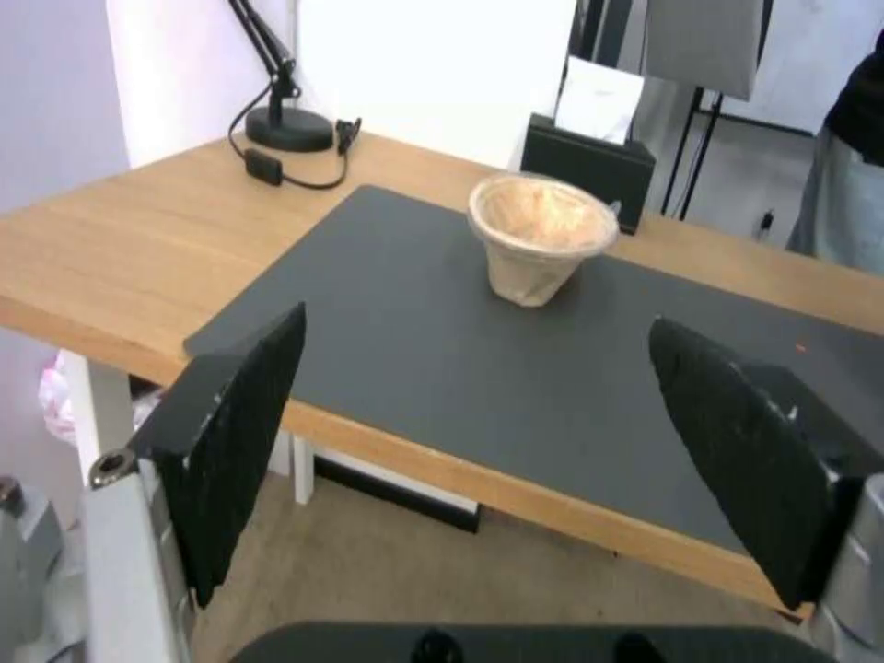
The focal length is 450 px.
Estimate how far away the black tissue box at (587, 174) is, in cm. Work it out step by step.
Actual size ≈ 19.5 cm
Edges: (522, 157), (646, 191)
Size in pixels = √((646 − 522)² + (191 − 157)²) = 129 px
Distance from the camera = focal length × actual size ÷ size in pixels = 450 × 19.5 ÷ 129 = 68.0 cm
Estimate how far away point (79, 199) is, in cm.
47.7
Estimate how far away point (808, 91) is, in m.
2.33
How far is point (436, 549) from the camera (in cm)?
124.2
